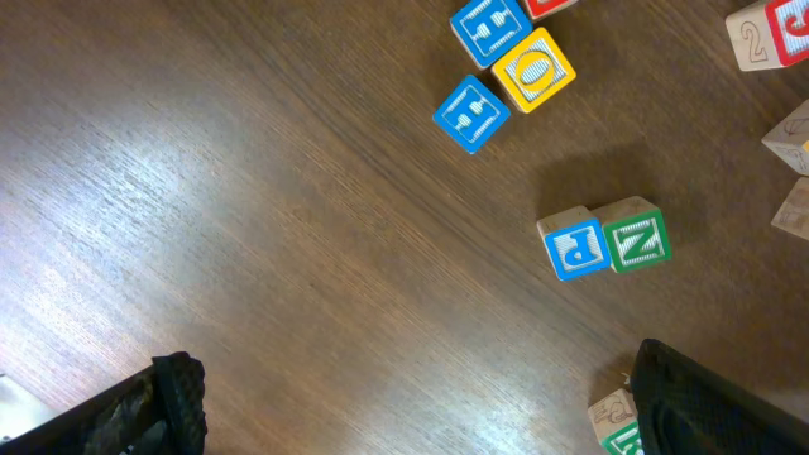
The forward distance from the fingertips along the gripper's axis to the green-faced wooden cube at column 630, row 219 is 127 mm.
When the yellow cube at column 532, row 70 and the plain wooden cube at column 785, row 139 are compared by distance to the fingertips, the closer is the yellow cube.
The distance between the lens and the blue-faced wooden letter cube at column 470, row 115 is 216 mm.
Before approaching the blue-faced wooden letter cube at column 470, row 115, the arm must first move 35 mm to the right and 30 mm up.
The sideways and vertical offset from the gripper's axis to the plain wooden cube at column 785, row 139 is 195 mm to the right and 21 mm up.
